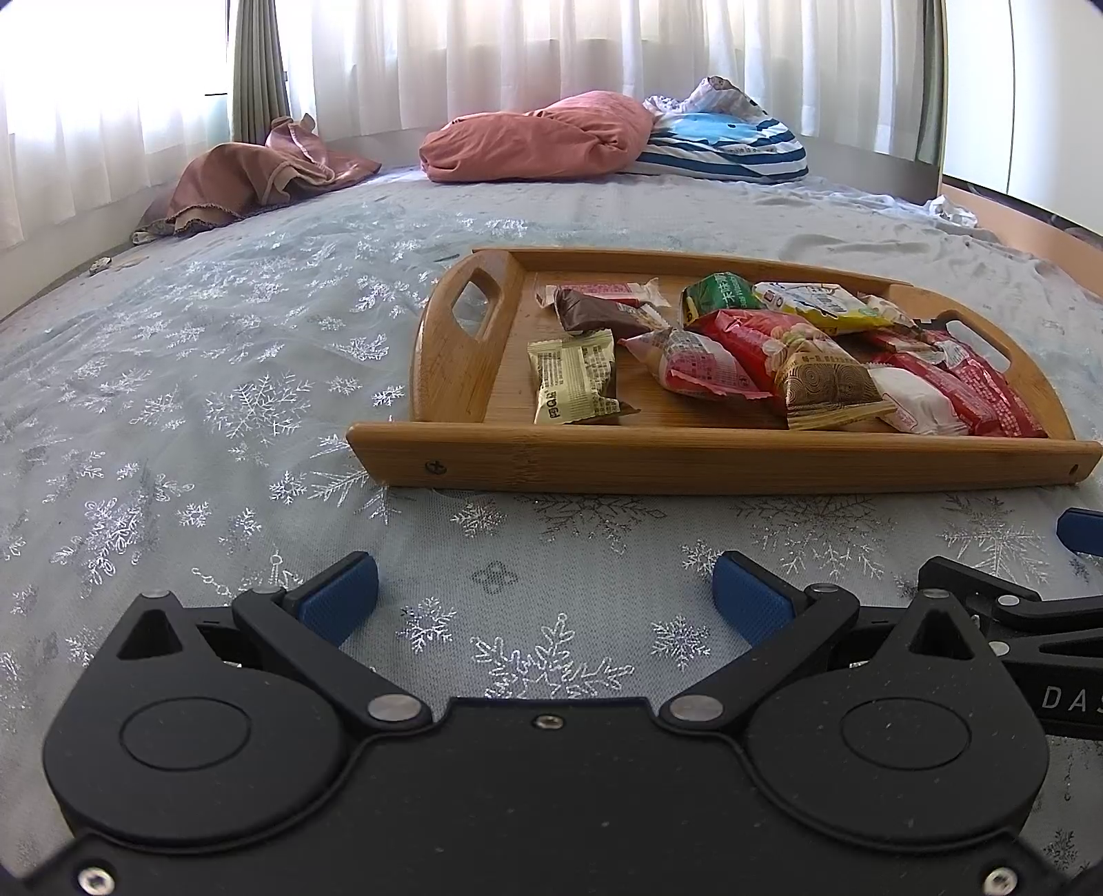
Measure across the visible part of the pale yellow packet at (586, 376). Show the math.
Physical size: about 3.2 cm
Edge pixels: (539, 382), (613, 373)
Size in pixels = sqrt((613 - 539)^2 + (382 - 373)^2) = 75 px
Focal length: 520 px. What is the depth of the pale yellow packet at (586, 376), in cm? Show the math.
Depth = focal length * physical size / size in pixels = 520 * 3.2 / 75 = 22.2 cm
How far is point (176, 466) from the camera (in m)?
0.187
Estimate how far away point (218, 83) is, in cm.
111.5
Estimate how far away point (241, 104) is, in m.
1.173
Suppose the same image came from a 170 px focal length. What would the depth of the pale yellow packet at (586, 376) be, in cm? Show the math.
Depth = focal length * physical size / size in pixels = 170 * 3.2 / 75 = 7.3 cm
